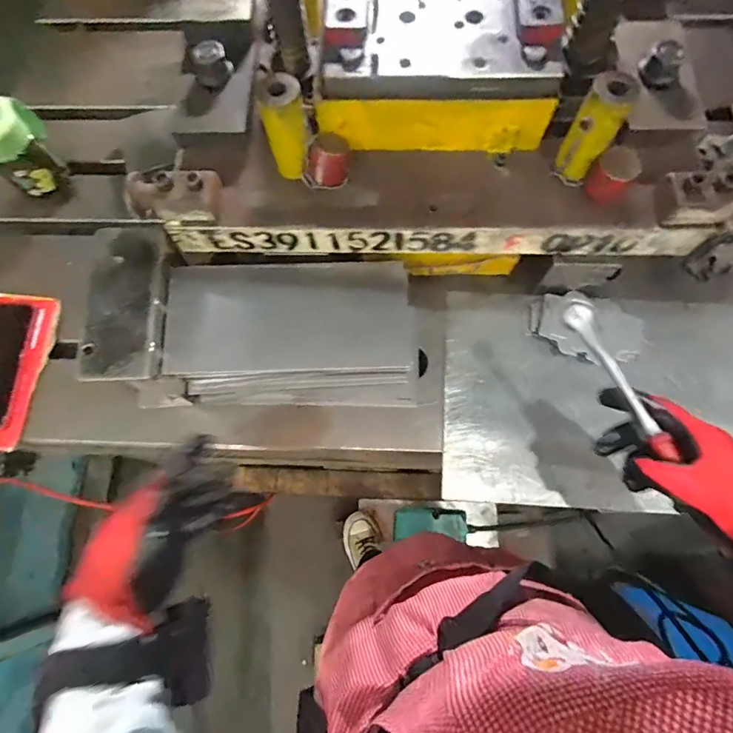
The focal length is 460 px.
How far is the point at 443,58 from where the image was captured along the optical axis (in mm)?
430

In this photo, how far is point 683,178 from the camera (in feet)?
1.43

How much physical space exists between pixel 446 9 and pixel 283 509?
3.813ft

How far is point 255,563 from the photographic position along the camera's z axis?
58.59 inches

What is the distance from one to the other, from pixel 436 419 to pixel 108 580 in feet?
1.17

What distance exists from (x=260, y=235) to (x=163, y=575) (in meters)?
0.34

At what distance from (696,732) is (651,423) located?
236 mm

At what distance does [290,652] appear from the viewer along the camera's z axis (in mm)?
1163

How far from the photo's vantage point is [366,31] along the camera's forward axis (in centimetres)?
43.9

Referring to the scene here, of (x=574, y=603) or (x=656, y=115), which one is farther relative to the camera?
(x=656, y=115)

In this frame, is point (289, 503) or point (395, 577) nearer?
point (395, 577)

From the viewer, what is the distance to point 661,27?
49.6 centimetres

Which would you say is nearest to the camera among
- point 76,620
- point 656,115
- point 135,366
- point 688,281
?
point 76,620

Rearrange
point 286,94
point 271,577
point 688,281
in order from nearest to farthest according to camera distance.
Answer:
point 286,94
point 688,281
point 271,577

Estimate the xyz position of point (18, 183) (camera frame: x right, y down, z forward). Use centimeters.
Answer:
(-46.1, -24.2, 60.2)

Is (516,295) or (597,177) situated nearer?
(597,177)

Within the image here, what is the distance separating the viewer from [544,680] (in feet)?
0.70

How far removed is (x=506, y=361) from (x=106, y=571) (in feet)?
1.50

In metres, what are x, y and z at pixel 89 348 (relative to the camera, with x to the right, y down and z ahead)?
(-0.270, -0.018, 0.443)

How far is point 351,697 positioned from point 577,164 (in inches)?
21.18

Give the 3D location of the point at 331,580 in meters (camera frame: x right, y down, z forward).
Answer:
(-0.097, 0.589, 1.251)

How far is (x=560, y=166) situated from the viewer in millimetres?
474

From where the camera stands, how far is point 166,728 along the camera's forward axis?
31.8 cm
